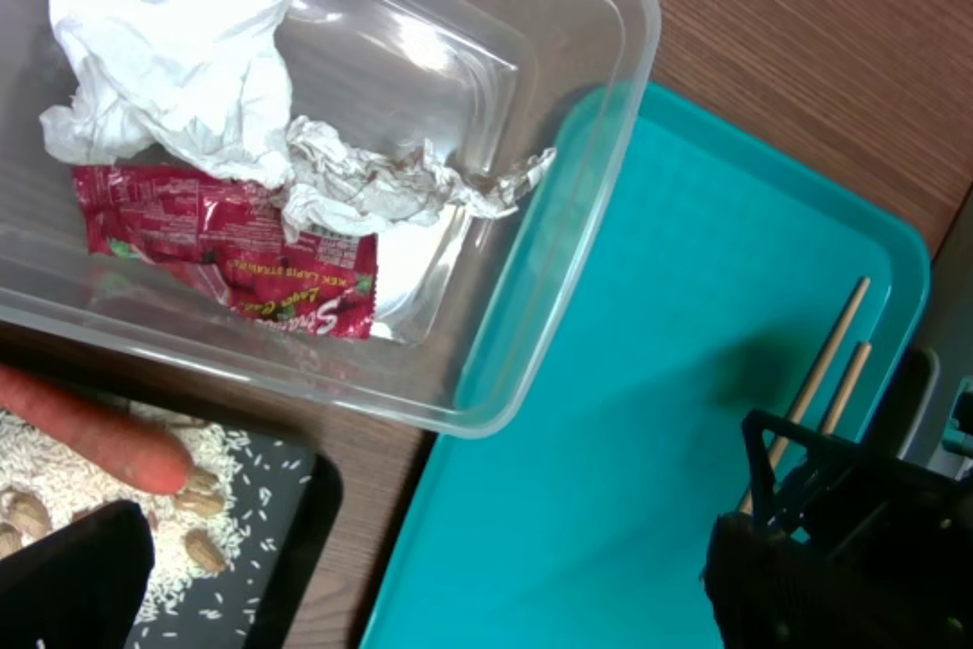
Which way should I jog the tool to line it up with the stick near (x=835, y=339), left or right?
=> right
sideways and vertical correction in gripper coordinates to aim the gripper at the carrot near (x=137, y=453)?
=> left: 0.135 meters; down: 0.099 meters
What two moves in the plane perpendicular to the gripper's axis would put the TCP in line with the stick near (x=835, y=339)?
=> right: 0.279 meters; down: 0.112 meters
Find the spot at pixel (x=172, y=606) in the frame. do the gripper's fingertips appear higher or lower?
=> higher
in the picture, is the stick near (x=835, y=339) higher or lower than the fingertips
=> higher
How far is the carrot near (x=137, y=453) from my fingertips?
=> 0.221 meters
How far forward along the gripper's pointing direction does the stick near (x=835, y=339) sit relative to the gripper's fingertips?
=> 0.285 meters
